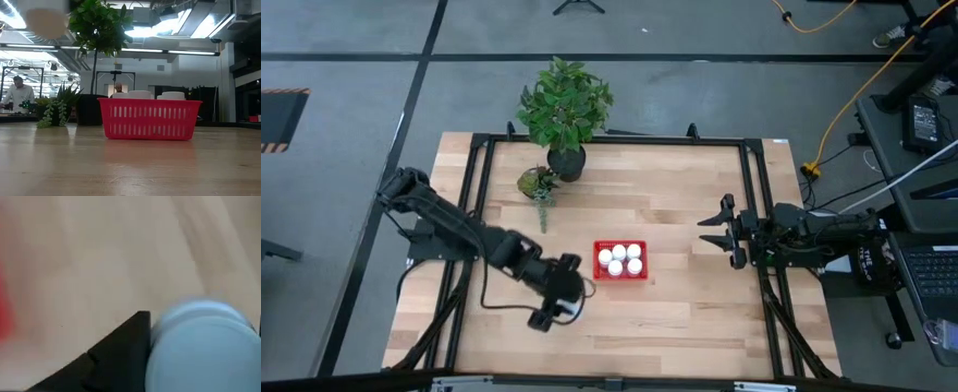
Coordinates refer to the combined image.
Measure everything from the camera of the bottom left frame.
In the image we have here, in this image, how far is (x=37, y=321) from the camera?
0.271 meters

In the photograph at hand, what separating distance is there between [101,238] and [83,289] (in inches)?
1.81

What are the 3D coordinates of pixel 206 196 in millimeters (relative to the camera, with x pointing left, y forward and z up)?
(-71, 298, 90)

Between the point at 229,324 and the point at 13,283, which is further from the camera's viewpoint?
the point at 13,283

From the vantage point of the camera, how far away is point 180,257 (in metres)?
0.286

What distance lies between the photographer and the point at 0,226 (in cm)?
28.5

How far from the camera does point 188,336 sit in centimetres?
9.6

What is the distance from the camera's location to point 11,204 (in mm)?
289

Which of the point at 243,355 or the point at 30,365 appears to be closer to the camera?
the point at 243,355

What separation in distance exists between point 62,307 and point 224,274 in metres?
0.139

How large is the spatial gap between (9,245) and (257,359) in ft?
0.787

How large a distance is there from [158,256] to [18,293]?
117 mm

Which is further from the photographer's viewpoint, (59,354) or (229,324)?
(59,354)

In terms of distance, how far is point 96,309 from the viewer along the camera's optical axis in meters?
0.275

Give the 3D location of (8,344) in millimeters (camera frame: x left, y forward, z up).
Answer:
(92, 268, -37)

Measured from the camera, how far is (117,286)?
0.916 ft

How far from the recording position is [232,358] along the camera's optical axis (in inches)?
3.69
